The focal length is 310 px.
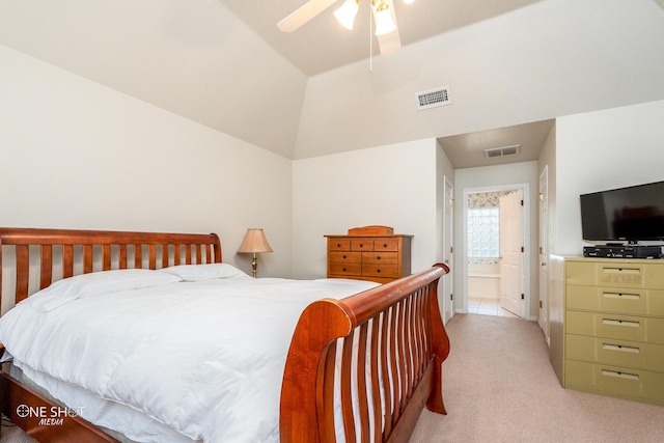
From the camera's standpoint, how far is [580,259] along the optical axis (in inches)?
96.4

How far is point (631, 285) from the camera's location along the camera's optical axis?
2.30 m

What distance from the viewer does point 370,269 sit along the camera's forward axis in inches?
139

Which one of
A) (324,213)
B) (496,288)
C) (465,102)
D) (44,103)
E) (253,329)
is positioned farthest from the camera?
(496,288)

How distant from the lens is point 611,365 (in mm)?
2363

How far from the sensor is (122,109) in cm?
260

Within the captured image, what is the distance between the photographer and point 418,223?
374cm

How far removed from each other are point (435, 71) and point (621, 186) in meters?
2.01

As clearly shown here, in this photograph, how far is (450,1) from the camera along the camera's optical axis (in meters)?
2.37

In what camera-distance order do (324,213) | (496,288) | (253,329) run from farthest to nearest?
(496,288) → (324,213) → (253,329)

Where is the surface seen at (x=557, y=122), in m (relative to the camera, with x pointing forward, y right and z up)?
(3.06, 2.25, 0.98)

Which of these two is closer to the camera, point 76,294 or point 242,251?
point 76,294

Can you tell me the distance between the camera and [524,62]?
9.02ft

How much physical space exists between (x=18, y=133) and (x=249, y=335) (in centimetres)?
226

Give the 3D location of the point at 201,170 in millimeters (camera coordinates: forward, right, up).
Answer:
(3271, -1386, 541)

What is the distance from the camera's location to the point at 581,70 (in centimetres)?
267

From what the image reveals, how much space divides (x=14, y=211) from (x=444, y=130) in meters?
3.86

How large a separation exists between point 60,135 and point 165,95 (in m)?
0.89

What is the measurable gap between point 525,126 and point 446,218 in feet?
5.29

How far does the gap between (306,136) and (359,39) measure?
1.60 meters

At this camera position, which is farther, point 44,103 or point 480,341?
point 480,341

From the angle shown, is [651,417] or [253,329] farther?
[651,417]

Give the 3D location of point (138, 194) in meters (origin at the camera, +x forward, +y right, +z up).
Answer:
(2.71, -1.71, 0.24)
